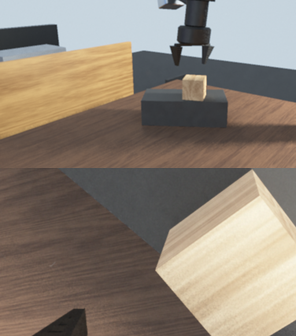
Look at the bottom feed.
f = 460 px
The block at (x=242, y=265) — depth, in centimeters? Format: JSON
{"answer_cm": 17.2}

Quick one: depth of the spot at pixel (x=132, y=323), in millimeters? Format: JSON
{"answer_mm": 322}

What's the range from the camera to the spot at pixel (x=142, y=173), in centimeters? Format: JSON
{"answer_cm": 21.6}

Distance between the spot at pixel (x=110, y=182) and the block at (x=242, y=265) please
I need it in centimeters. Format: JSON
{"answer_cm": 8.2}

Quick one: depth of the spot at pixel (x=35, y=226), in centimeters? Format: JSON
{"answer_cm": 30.6}

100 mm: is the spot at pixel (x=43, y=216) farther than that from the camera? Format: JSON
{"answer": true}

